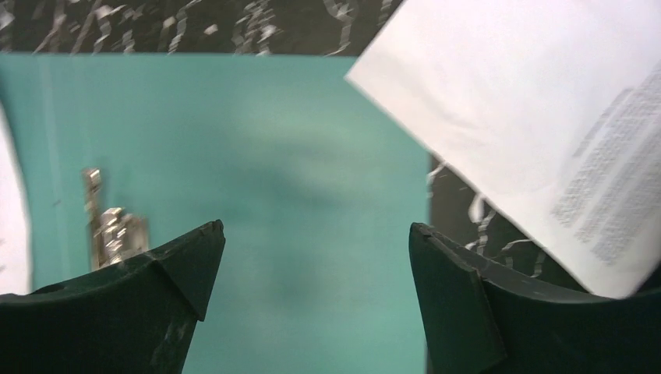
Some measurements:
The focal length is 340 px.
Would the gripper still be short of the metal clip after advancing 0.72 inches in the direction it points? yes
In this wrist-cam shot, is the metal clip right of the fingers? no
